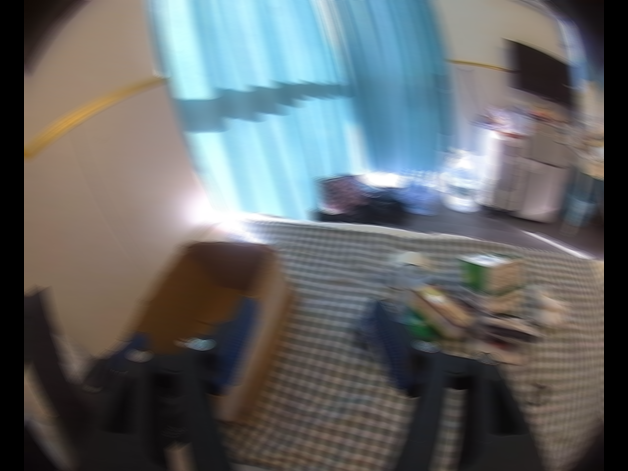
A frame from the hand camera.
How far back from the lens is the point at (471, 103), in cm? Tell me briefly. Looks like 115.9 cm.
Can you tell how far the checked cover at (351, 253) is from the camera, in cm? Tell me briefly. Looks like 48.3 cm.
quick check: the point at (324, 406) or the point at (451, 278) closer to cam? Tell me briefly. The point at (324, 406) is in front.
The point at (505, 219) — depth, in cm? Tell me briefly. Close to 123.8 cm.
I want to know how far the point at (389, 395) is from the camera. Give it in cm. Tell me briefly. About 25.7 cm.
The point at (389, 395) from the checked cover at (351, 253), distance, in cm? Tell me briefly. Best guess: 30.2 cm.
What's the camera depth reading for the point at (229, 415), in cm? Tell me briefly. Looks like 20.0 cm.
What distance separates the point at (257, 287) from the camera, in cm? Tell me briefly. Roughly 28.8 cm.
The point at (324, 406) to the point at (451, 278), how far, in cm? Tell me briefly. Roughly 32.2 cm in a straight line.
